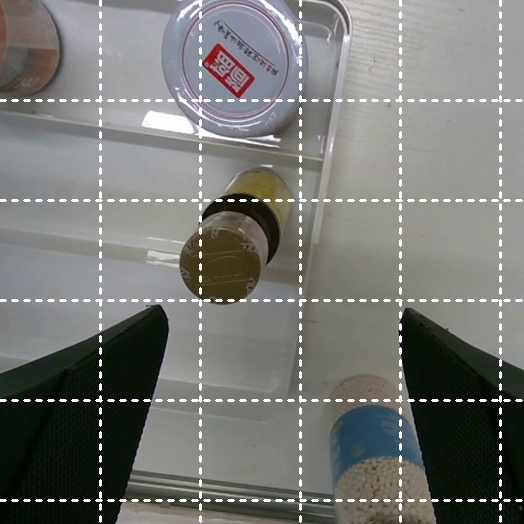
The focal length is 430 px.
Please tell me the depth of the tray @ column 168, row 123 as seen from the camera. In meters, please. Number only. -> 0.275
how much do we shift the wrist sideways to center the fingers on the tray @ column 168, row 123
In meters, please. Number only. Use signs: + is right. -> -0.079
